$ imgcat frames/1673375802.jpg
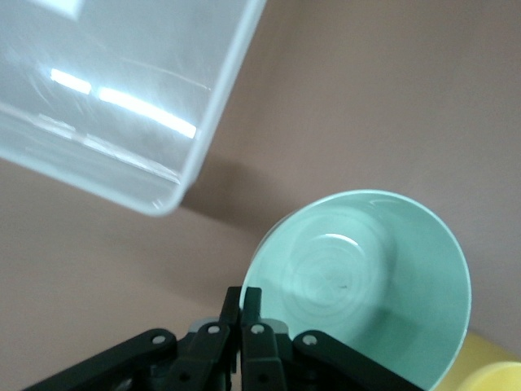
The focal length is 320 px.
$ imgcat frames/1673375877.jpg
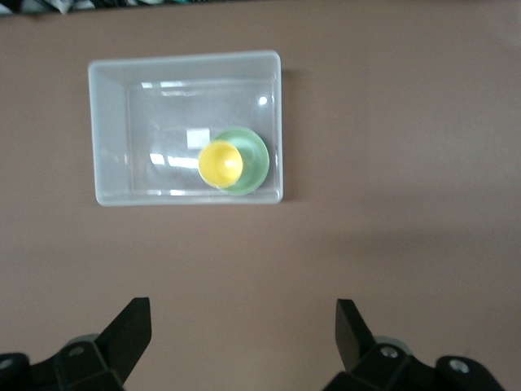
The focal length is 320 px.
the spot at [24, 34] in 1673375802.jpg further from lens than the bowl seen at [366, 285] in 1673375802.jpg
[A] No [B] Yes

B

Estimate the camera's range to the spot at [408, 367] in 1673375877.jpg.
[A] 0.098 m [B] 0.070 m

A

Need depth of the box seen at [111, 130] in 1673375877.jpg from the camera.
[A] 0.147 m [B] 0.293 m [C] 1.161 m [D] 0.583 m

D

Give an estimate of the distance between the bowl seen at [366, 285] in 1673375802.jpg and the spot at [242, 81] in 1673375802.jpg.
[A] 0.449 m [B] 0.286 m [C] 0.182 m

C

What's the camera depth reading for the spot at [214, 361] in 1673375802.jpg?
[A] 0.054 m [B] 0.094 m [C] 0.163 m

B

